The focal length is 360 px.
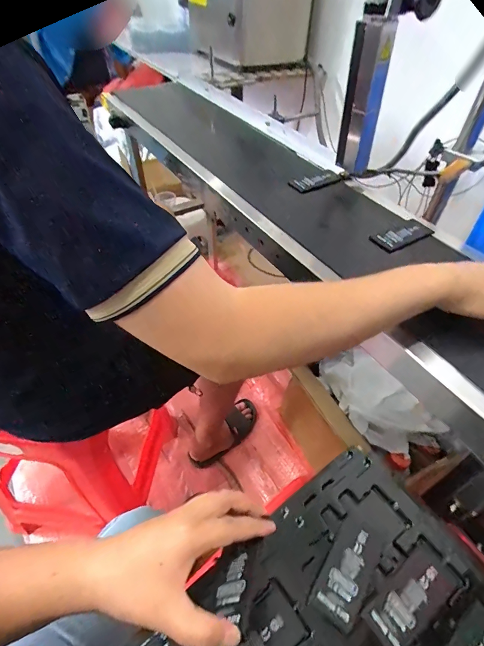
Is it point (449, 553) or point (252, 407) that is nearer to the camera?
point (449, 553)

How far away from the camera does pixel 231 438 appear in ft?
3.594

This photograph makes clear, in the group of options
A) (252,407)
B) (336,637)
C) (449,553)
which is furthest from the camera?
(252,407)

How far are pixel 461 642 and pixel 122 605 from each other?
30.0 centimetres

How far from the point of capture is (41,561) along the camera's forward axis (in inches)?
10.57

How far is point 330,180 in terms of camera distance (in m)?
0.660

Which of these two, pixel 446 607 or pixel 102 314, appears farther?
pixel 446 607

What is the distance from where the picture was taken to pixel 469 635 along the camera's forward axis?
0.327m

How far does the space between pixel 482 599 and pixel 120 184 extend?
20.70 inches

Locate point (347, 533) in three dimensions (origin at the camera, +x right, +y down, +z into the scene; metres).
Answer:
(0.109, 0.218, 0.375)

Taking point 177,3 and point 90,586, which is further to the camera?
point 177,3

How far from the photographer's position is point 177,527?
11.19 inches

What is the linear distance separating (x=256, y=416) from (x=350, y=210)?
70.8 centimetres

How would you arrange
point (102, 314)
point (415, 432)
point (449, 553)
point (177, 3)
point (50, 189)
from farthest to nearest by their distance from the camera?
point (177, 3) > point (415, 432) > point (449, 553) > point (102, 314) > point (50, 189)

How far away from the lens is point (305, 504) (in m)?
0.403

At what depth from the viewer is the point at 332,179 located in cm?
66.3

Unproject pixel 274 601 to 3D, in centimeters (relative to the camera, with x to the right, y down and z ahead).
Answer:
(3.0, 25.9, 33.7)

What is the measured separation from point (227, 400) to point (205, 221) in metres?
0.954

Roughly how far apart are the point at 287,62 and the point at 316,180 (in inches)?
35.57

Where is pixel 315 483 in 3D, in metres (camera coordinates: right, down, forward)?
(0.087, 0.189, 0.426)

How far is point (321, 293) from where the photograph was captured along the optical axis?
34.1 centimetres

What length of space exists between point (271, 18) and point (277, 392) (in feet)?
3.892

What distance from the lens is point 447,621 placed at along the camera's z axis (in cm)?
33.4
